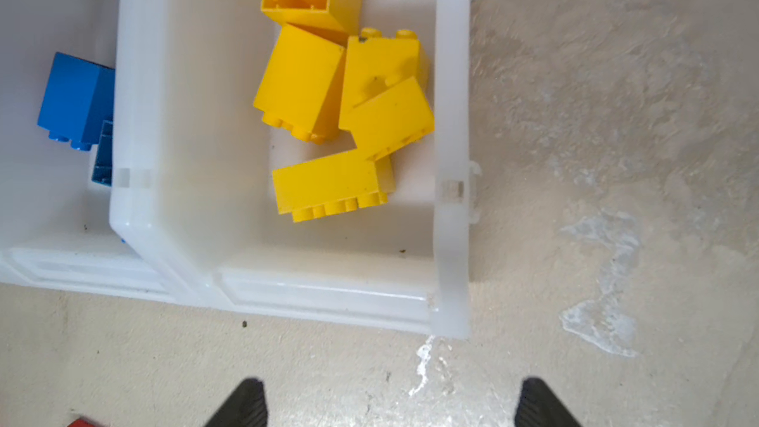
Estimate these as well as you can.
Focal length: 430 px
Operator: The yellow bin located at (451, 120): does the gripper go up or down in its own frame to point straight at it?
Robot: Move up.
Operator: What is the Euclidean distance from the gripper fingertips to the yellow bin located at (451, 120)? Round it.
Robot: 8 cm, roughly.
